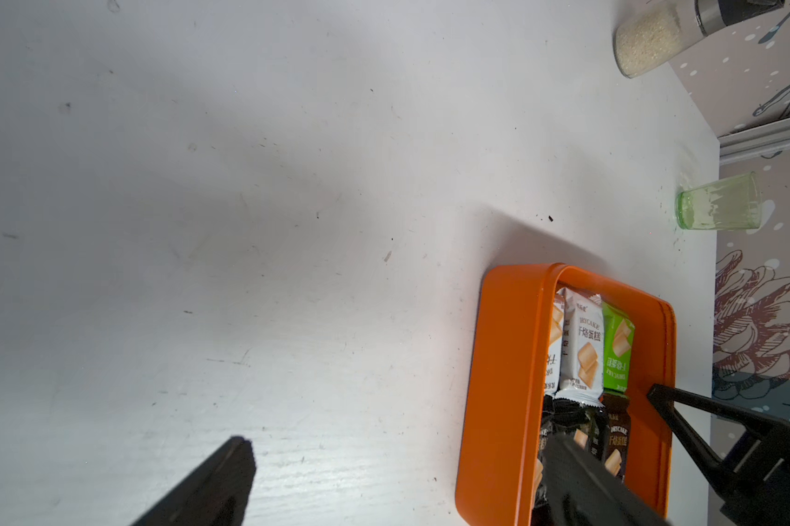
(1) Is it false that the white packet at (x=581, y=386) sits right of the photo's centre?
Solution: No.
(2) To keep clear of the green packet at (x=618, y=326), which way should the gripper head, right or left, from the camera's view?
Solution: Left.
